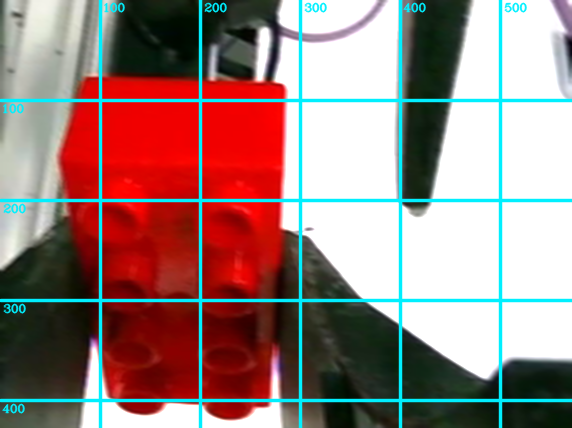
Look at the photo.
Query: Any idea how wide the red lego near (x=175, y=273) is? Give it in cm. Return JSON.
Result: {"result_cm": 3.1}
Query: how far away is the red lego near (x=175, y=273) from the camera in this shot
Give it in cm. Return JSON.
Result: {"result_cm": 12.8}
